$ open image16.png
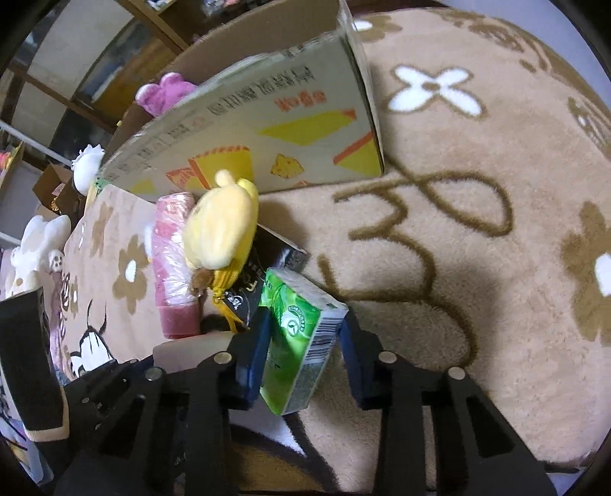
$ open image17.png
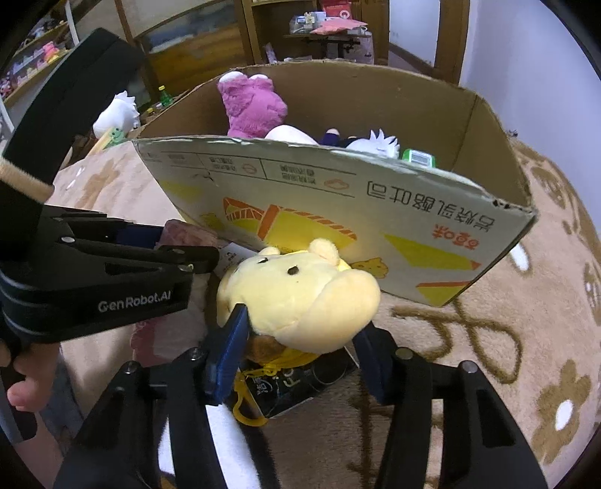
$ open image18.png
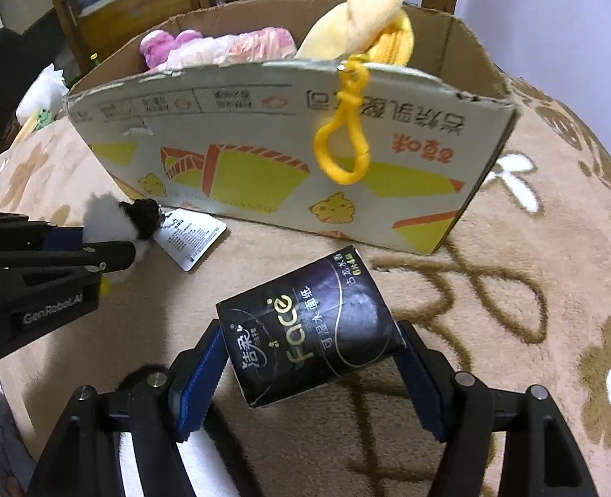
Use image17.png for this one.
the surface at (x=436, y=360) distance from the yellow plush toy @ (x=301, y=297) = 11.1 centimetres
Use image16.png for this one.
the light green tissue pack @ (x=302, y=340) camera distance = 10.4 centimetres
